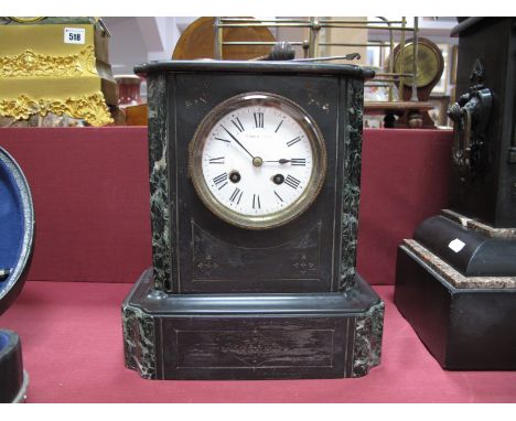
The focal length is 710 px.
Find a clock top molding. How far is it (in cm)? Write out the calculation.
Location: (256, 68)
Edges: (137, 66), (373, 71)
Size in pixels = sqrt((373 - 137)^2 + (71 - 66)^2) = 236 px
Actual size ≈ 21.9 cm
Depth = focal length * actual size / size in pixels = 710 * 21.9 / 236 = 65.9 cm
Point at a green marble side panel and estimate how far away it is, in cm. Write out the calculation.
Location: (160, 180)
Edges: (156, 74), (162, 290)
Size in pixels = sqrt((162 - 156)^2 + (290 - 74)^2) = 216 px
Actual size ≈ 20.6 cm
Depth = focal length * actual size / size in pixels = 710 * 20.6 / 216 = 67.7 cm
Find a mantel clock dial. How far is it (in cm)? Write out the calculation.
Location: (258, 160)
Edges: (211, 209), (304, 111)
Size in pixels = sqrt((304 - 211)^2 + (209 - 111)^2) = 135 px
Actual size ≈ 12.9 cm
Depth = focal length * actual size / size in pixels = 710 * 12.9 / 135 = 67.8 cm
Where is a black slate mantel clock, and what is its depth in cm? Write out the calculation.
Location: (253, 226)
Edges: (250, 378), (257, 63)
Size in pixels = sqrt((257 - 250)^2 + (378 - 63)^2) = 315 px
Actual size ≈ 30.2 cm
Depth = focal length * actual size / size in pixels = 710 * 30.2 / 315 = 68.1 cm
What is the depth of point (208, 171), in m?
0.678
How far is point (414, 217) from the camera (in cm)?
91.1
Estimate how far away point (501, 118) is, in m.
0.714
